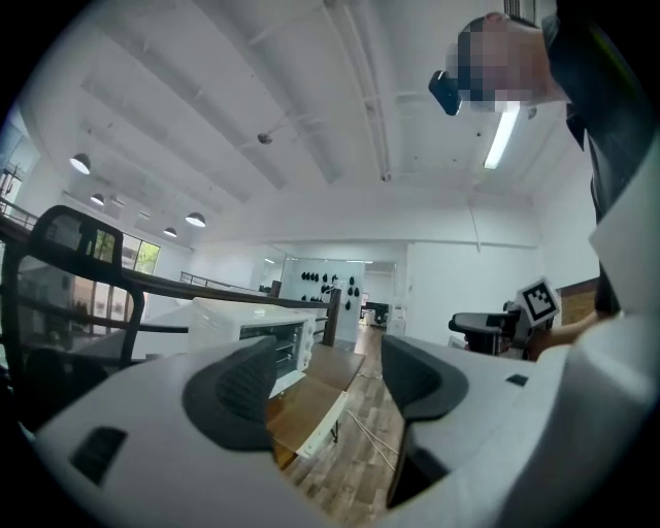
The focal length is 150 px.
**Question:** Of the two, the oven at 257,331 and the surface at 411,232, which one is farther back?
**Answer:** the surface at 411,232

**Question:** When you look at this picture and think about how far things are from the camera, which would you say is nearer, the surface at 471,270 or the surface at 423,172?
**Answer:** the surface at 471,270

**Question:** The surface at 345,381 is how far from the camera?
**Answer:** approx. 0.57 m

